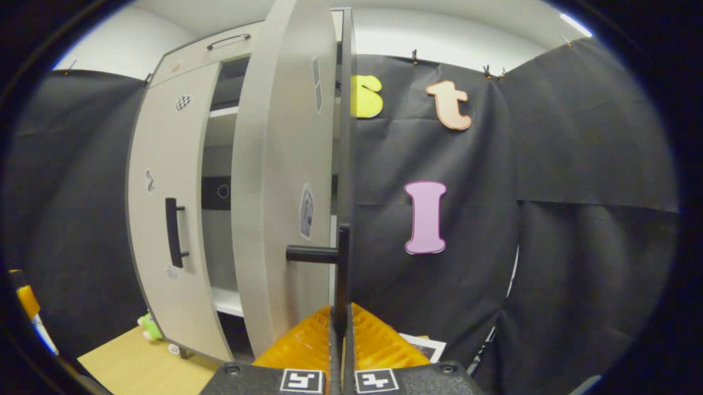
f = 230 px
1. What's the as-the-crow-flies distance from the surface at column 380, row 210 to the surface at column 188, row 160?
64.5 cm
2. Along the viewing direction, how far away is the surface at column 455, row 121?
83.9 cm
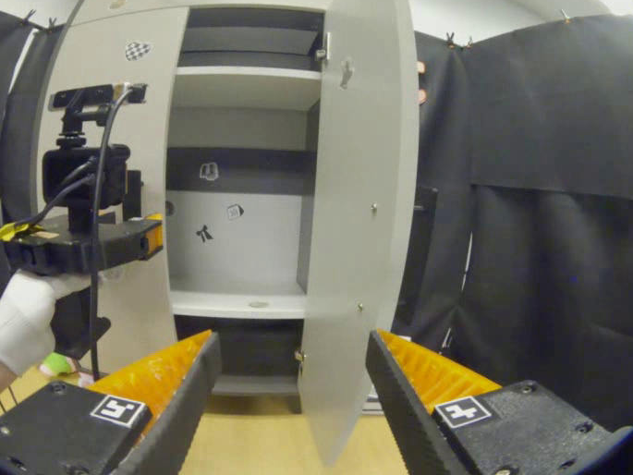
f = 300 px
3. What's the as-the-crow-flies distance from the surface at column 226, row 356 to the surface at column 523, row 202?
108.7 cm
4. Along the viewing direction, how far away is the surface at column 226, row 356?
67.4 cm
